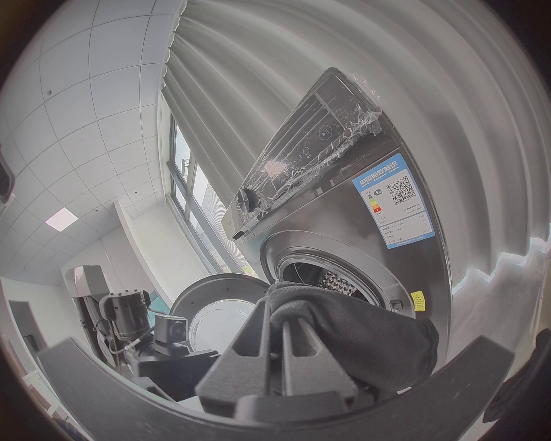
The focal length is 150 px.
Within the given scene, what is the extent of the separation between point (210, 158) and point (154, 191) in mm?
2987

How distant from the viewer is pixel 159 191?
308.2 cm

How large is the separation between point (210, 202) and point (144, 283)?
9.023ft

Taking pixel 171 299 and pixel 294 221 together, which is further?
pixel 171 299

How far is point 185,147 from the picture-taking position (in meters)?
1.93

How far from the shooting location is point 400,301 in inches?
7.79

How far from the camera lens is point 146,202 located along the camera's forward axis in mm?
2976

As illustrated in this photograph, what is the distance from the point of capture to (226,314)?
0.42m

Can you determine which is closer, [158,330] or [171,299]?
[158,330]

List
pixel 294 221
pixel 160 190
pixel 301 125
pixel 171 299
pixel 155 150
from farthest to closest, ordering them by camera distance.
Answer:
pixel 160 190 > pixel 171 299 > pixel 155 150 > pixel 294 221 > pixel 301 125

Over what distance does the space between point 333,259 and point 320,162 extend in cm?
18.9

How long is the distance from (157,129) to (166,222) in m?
2.38

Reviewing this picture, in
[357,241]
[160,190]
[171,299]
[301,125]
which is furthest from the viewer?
[160,190]

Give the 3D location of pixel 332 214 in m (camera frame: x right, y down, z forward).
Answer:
(0.086, -0.009, 0.217)

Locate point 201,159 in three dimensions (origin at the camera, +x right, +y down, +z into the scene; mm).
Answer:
(-650, -540, 1176)

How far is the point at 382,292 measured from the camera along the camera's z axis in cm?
22.3

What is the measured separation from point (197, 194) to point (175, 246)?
1.72 meters

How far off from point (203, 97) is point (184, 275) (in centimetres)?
356.3

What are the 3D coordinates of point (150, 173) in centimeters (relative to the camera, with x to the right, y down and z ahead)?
(-254.5, -95.2, 241.0)

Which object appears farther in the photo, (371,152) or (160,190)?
(160,190)

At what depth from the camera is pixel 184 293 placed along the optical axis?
16.25 inches

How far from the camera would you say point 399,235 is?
0.520 feet

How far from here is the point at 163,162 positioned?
2.41 metres
